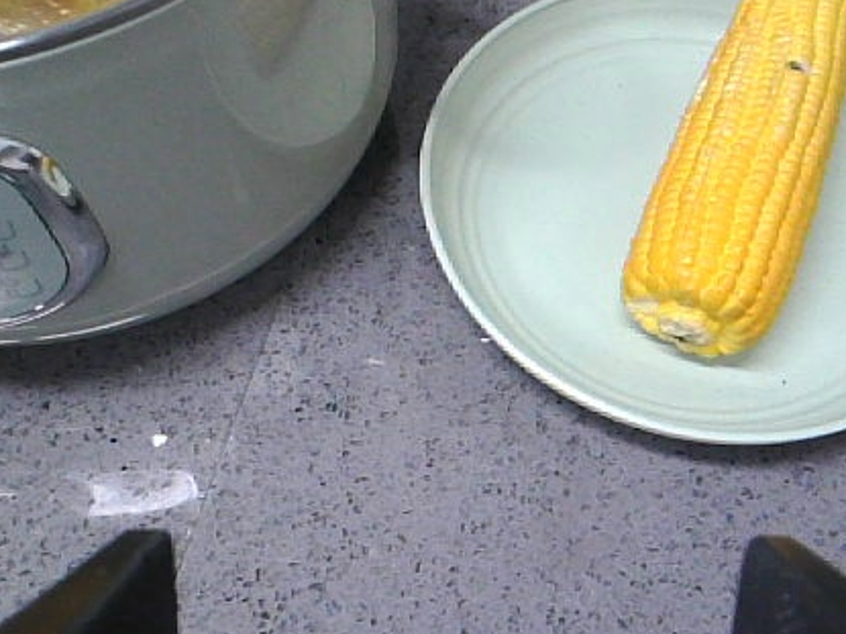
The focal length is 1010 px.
gripper aim correction toward the pot at (x=64, y=147): Left: 0.095 meters; up: 0.030 meters
gripper aim correction toward the green plate at (x=553, y=123): Right: 0.035 meters; up: 0.016 meters
lateral correction for the corn at (x=712, y=263): Right
approach-axis distance from the jaw tips to the pot at (x=64, y=147): 0.145 meters
